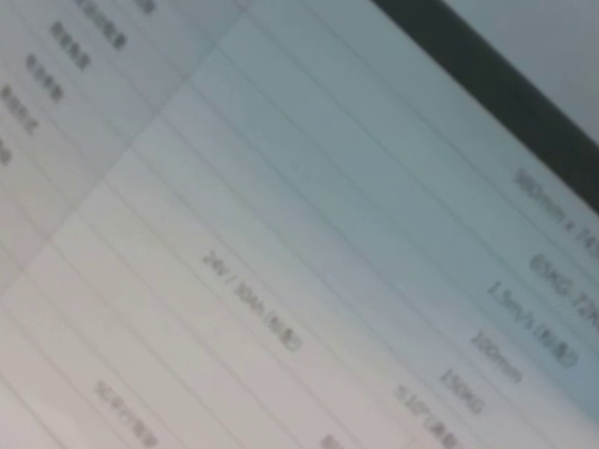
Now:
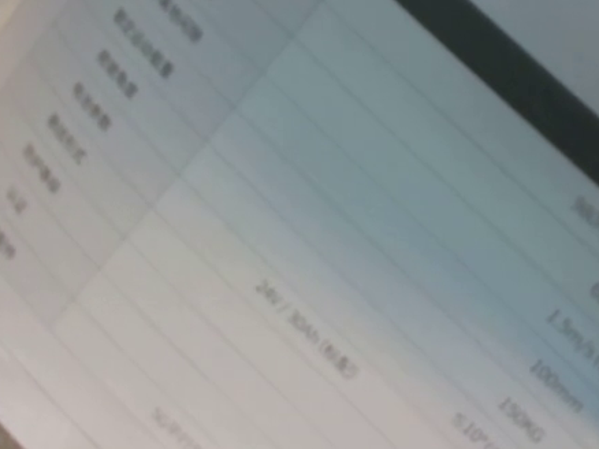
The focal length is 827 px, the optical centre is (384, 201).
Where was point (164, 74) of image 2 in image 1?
[117, 46]
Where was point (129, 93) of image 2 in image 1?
[81, 65]
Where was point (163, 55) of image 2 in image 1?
[116, 27]
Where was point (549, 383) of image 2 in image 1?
[489, 355]
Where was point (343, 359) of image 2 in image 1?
[288, 331]
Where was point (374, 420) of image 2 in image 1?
[316, 393]
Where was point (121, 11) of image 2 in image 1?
out of view
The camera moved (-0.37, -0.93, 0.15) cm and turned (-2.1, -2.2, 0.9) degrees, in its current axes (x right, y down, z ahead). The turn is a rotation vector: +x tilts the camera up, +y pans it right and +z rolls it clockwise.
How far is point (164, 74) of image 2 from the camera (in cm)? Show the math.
In image 1: (117, 46)
Lens distortion: small
Without the rotation = (117, 46) rotated by (2.1, 2.2, -0.9) degrees = (147, 20)
Disparity in y = 20 − 74 = -54 px
Pixels from centre = 20 − 201 = -181 px
Depth = (focal length × move down − pixels from centre × move ahead) ÷ disparity = (827 × (-0.93) − (-181) × 0.15) ÷ (-54) = (-769.11 − (-27.15)) ÷ (-54) = -741.96 ÷ (-54) = 13.7 cm
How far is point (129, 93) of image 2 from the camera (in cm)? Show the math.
In image 1: (81, 65)
Lens distortion: small
Without the rotation = (81, 65) rotated by (2.1, 2.2, -0.9) degrees = (112, 40)
Disparity in y = 40 − 93 = -53 px
Pixels from centre = 40 − 201 = -161 px
Depth = (focal length × move down − pixels from centre × move ahead) ÷ disparity = (827 × (-0.93) − (-161) × 0.15) ÷ (-53) = (-769.11 − (-24.15)) ÷ (-53) = -744.96 ÷ (-53) = 14.1 cm
